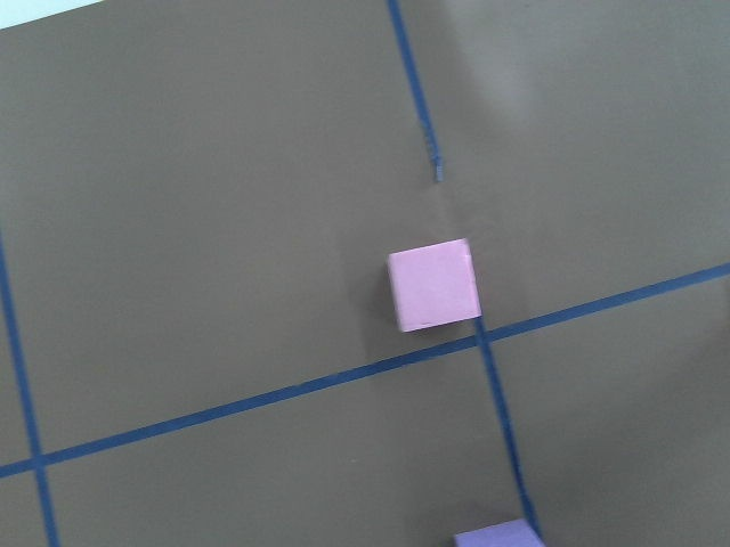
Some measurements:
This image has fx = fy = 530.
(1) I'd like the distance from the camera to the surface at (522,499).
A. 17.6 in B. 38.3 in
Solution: A. 17.6 in
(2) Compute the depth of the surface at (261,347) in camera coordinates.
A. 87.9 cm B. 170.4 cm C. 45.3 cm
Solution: C. 45.3 cm
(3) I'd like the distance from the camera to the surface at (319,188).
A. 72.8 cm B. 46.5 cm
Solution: B. 46.5 cm
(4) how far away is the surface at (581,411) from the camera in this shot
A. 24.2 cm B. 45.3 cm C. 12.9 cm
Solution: B. 45.3 cm
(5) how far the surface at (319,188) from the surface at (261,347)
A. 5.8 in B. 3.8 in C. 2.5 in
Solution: A. 5.8 in
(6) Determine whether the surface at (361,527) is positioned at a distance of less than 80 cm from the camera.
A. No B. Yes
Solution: B. Yes
